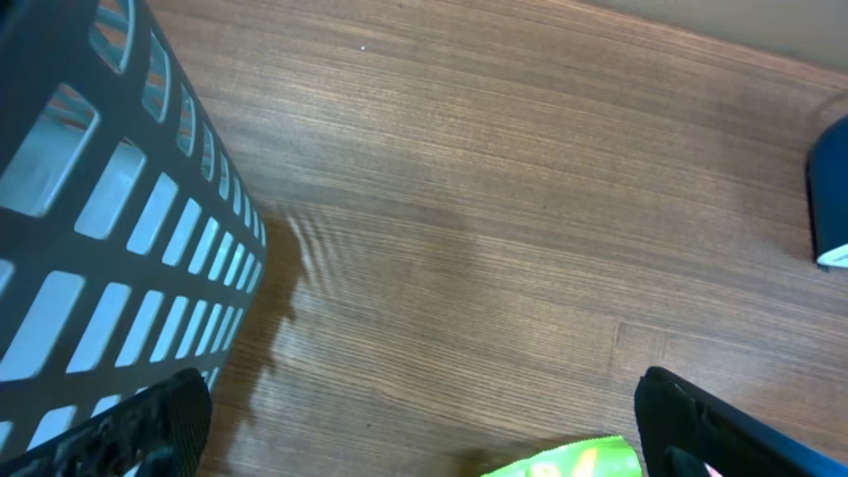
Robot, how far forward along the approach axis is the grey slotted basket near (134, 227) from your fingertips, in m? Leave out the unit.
0.047

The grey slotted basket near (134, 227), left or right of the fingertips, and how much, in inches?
3.4 to the left

